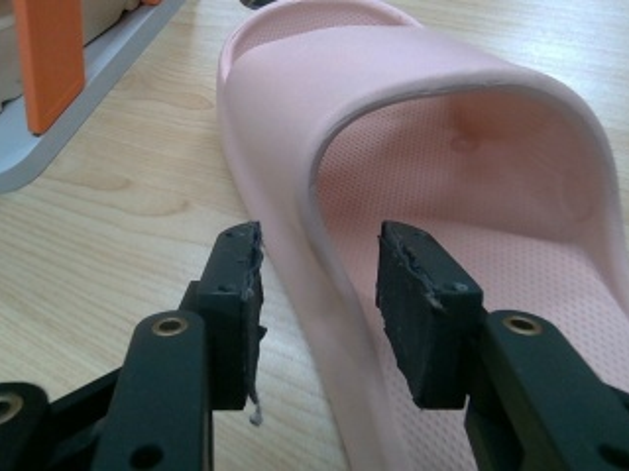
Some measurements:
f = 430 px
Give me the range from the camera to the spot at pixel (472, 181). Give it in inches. 6.6 inches
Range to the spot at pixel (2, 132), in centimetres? 20.1 centimetres
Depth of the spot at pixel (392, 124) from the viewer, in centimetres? 18.3 centimetres
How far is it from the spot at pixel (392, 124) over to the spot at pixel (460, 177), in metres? 0.036 metres
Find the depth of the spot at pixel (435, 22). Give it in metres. 0.240 metres
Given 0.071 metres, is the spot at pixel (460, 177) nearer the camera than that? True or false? False
